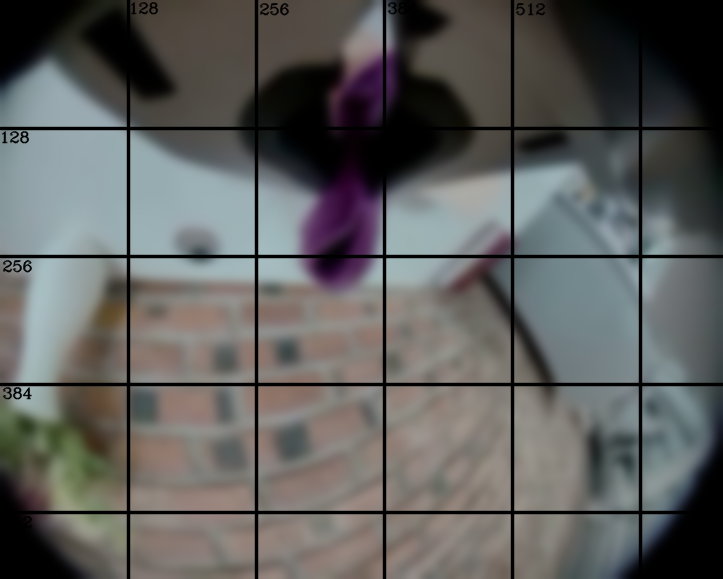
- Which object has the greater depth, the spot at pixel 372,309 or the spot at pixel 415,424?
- the spot at pixel 372,309
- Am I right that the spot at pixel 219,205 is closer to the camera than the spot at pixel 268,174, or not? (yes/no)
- no
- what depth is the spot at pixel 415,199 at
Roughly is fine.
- 242 mm
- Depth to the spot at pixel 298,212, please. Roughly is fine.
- 195 mm
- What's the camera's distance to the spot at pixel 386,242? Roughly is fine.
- 299 mm
